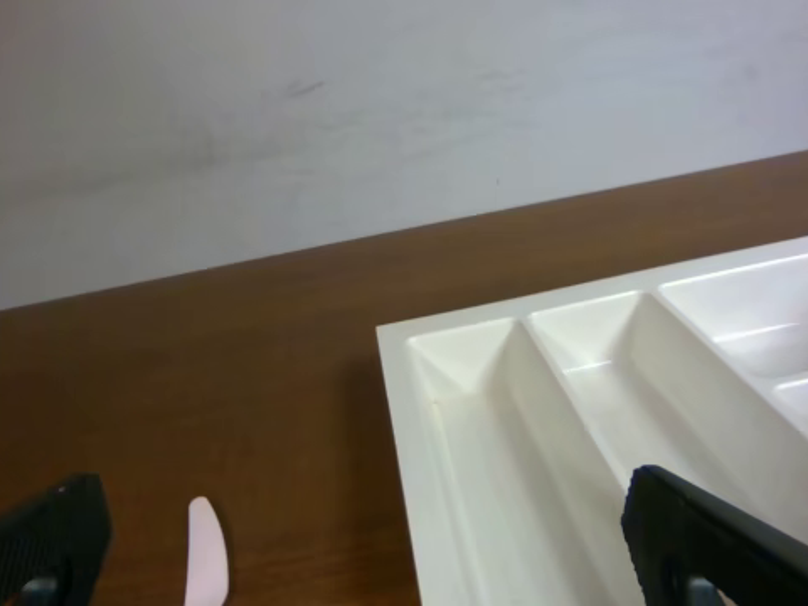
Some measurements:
The side of the gripper that the tray at x=711, y=367 is on is the right.
Looking down the gripper's axis, the fingertips are behind the tray at x=711, y=367 by 0.170 m.
